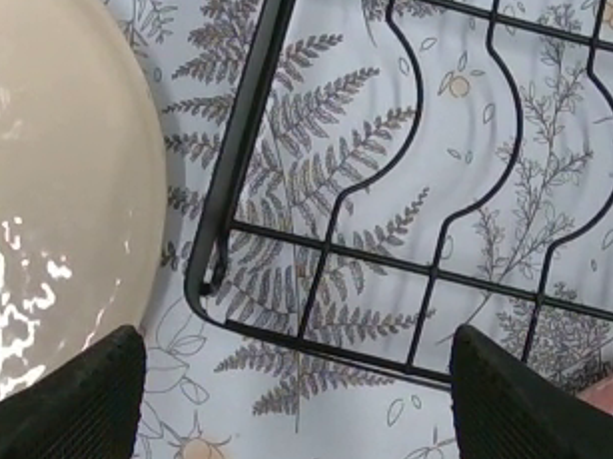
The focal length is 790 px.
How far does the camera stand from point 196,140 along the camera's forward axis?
276 mm

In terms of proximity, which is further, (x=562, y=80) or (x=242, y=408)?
(x=562, y=80)

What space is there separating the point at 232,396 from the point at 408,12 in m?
0.150

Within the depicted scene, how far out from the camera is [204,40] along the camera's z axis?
28.0 centimetres

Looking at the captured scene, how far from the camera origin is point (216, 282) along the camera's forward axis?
270 mm

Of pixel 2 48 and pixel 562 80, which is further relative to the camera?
pixel 562 80

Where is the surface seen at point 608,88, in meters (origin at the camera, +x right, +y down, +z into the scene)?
(0.110, -0.051, 0.287)

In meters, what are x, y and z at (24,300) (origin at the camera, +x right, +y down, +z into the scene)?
(-0.093, 0.024, 0.259)

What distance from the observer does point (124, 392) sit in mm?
132

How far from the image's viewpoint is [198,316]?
269mm

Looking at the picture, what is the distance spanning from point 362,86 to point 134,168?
3.36 inches

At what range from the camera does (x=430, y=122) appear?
11.10 inches

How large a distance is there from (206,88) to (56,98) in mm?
51

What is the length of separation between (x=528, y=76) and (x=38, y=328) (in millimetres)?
193

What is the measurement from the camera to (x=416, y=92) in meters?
0.283

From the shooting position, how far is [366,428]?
269 mm

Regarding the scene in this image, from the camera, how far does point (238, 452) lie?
26.5cm

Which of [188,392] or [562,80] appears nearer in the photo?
[188,392]

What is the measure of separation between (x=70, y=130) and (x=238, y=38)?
0.221ft

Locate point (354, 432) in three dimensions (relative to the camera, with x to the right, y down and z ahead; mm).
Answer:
(16, 70, 268)

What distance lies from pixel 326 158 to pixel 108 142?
0.246 feet
